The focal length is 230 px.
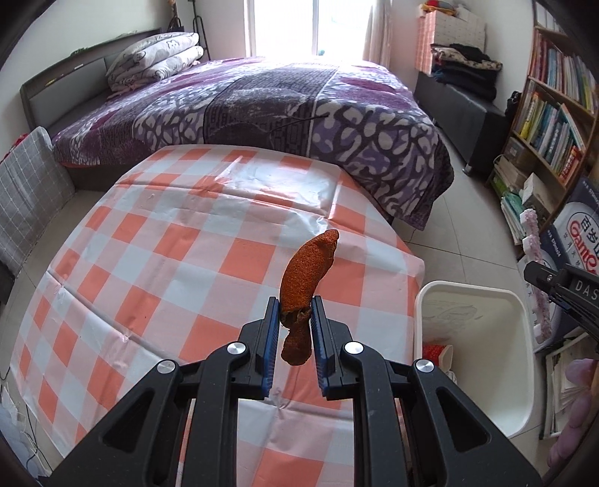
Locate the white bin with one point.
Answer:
[520,321]

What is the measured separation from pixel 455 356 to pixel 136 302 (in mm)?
573

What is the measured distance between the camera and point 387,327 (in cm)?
22.2

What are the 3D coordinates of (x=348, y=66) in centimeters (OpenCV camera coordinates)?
(26.2, -88.9, 84.9)

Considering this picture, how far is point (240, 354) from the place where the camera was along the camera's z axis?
72 mm

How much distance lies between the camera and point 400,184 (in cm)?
42.0

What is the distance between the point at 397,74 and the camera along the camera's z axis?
1.62 meters

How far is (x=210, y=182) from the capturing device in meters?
0.35

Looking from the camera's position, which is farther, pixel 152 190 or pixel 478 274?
pixel 478 274

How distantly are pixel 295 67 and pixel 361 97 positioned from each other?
0.53 metres

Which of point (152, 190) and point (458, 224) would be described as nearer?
point (152, 190)

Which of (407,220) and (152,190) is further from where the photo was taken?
(407,220)

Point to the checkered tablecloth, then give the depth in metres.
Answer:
(149, 239), 0.295 metres

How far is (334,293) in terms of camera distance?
9.75 inches

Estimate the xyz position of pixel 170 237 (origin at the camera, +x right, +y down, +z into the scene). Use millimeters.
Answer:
(-179, -15, 298)

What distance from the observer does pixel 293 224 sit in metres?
0.30

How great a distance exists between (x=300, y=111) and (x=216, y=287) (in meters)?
0.38

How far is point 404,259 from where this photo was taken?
0.29m

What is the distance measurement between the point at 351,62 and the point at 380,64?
89.0 cm
